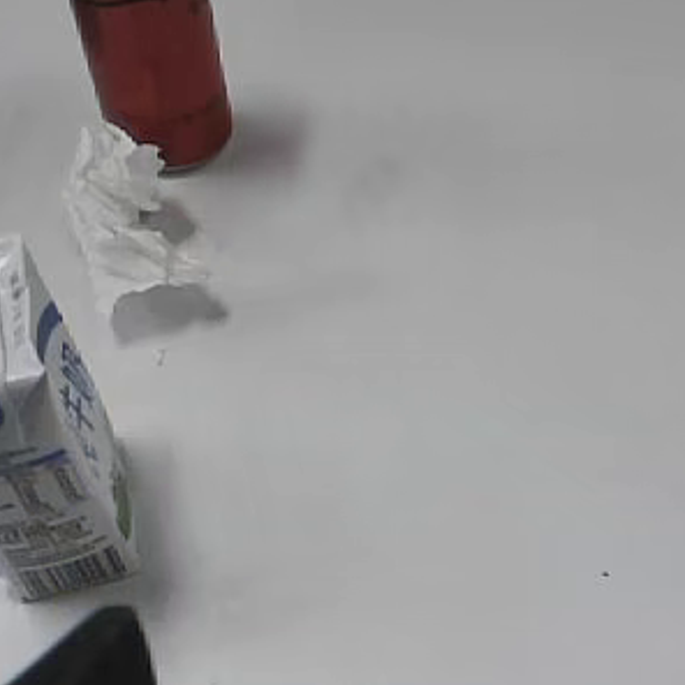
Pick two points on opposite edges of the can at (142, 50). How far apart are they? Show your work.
Actual size ≈ 5.2 cm
Edge pixels: (90, 61), (215, 36)
Apparent size = √((215 − 90)² + (61 − 36)²) = 127 px
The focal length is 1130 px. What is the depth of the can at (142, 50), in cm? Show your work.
Distance from the camera = focal length × actual size ÷ apparent size = 1130 × 5.2 ÷ 127 = 46.3 cm
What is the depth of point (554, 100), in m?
0.537
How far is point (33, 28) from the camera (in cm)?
57.8
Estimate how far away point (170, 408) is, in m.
0.423
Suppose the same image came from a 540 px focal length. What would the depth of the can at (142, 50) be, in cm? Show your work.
Distance from the camera = focal length × actual size ÷ apparent size = 540 × 5.2 ÷ 127 = 22.1 cm
